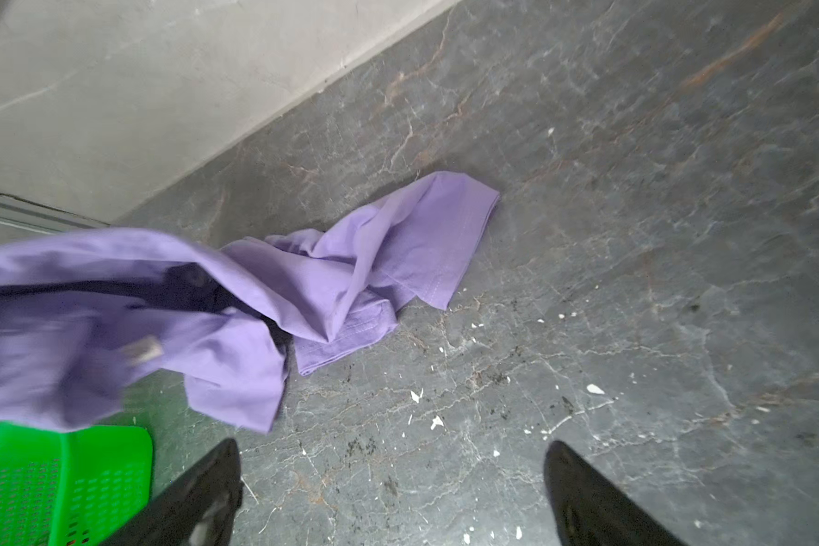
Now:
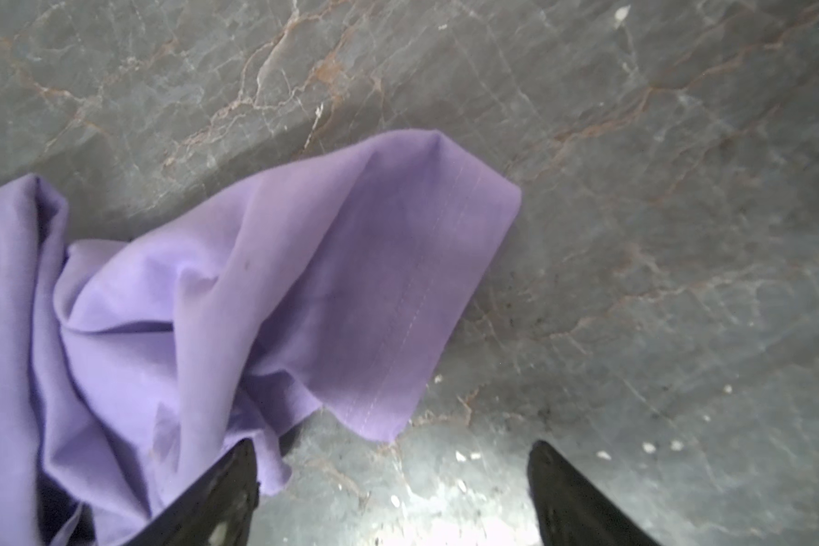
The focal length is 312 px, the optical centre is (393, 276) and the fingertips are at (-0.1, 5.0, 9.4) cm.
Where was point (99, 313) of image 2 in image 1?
[323, 250]
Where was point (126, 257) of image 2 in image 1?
[336, 230]
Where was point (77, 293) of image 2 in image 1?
[316, 243]
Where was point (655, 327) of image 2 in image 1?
[564, 260]
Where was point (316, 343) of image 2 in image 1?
[410, 270]
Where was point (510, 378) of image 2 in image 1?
[498, 287]
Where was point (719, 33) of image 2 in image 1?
[591, 137]
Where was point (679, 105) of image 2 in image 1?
[574, 166]
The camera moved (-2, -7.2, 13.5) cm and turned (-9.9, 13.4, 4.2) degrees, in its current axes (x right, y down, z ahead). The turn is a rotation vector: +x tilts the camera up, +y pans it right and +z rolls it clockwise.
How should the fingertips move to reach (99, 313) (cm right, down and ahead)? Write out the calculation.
In image 1: (323, 250)
Lens distortion: small
Without the rotation = (323, 250) rotated by (9.9, -13.4, -4.2) degrees = (233, 198)
Disparity in x = 233 − 99 = 134 px
Pixels from centre = 233 − 393 = -160 px
Depth = (focal length × move right − pixels from centre × move ahead) / disparity = (312 × (-2) − (-160) × 13.5) / 134 = (-624 − (-2160)) / 134 = 1536 / 134 = 11.5 cm
Right of the camera = (x − centre x) × depth / focal length = (99 − 393) × 11.5 / 312 = -10.8 cm
Down from the camera = (y − centre y) × depth / focal length = (313 − 276) × 11.5 / 312 = 1.4 cm
From the fingertips = (right, down, depth) − fingertips = (-10.8, 1.4, 11.5) − (-0.1, 5.0, 9.4) = (-10.7, -3.6, 2.1) cm
Between the fingers? no
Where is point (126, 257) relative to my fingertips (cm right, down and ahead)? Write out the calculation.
In image 1: (336, 230)
Lens distortion: small
Without the rotation = (336, 230) rotated by (9.9, -13.4, -4.2) degrees = (245, 175)
Disparity in x = 245 − 126 = 119 px
Pixels from centre = 245 − 393 = -148 px
Depth = (focal length × move right − pixels from centre × move ahead) / disparity = (312 × (-2) − (-148) × 13.5) / 119 = (-624 − (-1998)) / 119 = 1374 / 119 = 11.5 cm
Right of the camera = (x − centre x) × depth / focal length = (126 − 393) × 11.5 / 312 = -9.8 cm
Down from the camera = (y − centre y) × depth / focal length = (257 − 276) × 11.5 / 312 = -0.7 cm
From the fingertips = (right, down, depth) − fingertips = (-9.8, -0.7, 11.5) − (-0.1, 5.0, 9.4) = (-9.7, -5.7, 2.1) cm
Between the fingers? no
